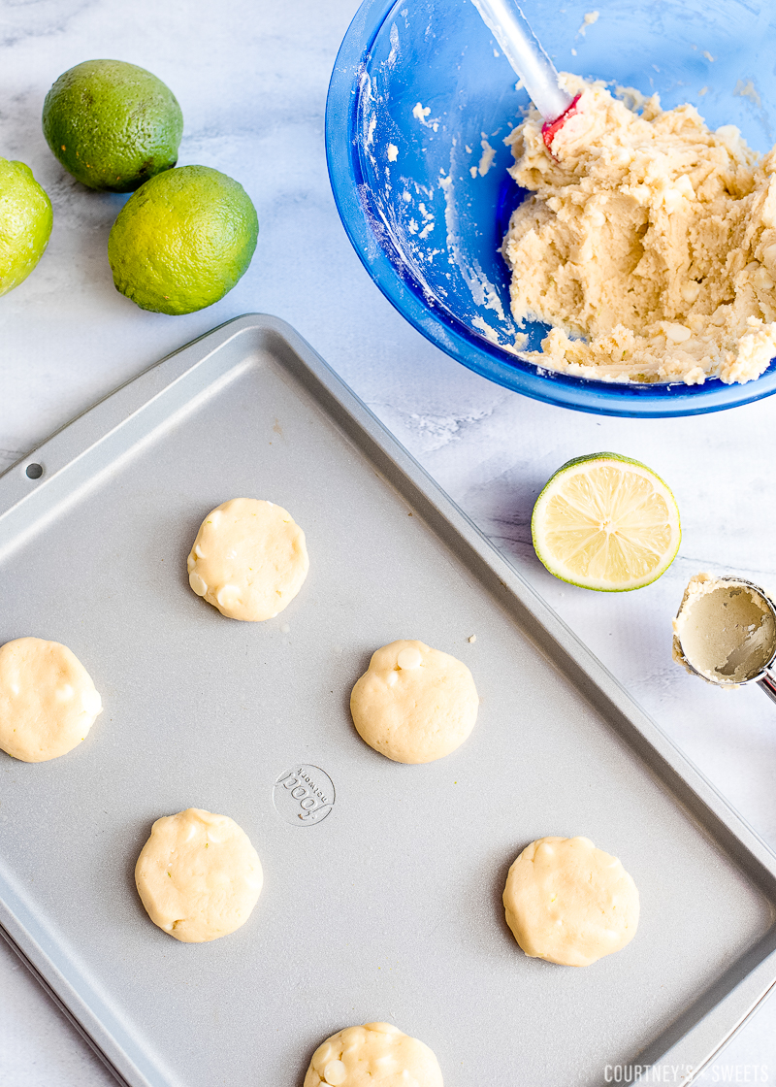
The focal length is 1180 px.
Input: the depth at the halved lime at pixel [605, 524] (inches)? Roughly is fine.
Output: 17
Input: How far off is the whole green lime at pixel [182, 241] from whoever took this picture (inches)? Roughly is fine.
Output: 16
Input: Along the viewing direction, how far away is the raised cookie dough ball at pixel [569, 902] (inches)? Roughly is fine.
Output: 16
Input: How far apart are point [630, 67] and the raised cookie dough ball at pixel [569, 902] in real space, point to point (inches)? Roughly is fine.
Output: 12
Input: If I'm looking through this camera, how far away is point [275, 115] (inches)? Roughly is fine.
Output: 18
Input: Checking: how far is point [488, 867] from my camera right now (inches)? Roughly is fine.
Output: 17
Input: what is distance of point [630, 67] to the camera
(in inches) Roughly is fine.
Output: 17
